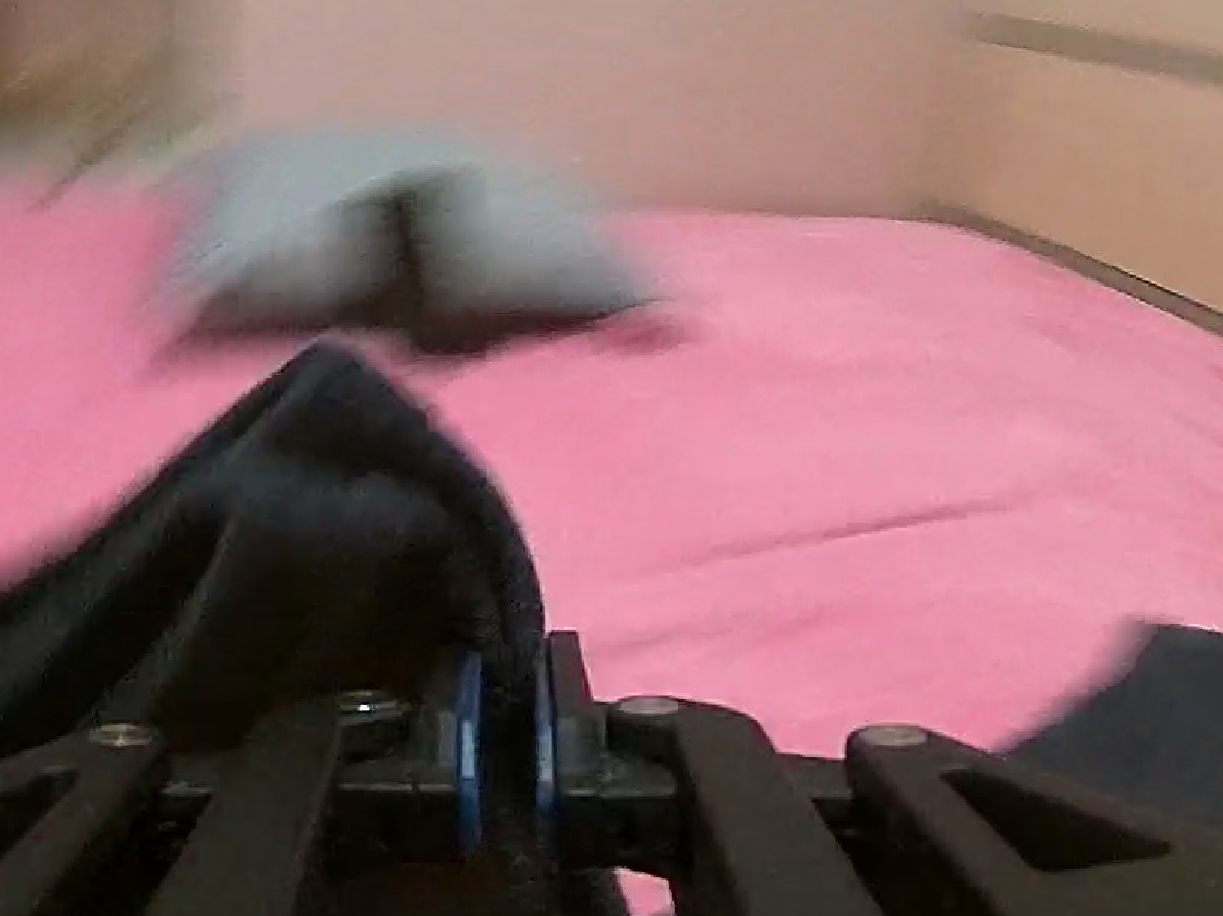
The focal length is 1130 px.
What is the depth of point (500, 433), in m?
0.77
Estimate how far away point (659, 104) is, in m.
1.70
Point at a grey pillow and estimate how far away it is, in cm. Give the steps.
Position in the image: (295, 218)
Edges: (188, 226), (612, 241)
Size in the image = √((612 - 188)² + (241 - 226)²) = 424 px
Real size ≈ 36.7 cm
Depth = focal length × real size / size in the image = 1130 × 36.7 / 424 = 97.8 cm
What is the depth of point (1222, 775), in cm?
38.4
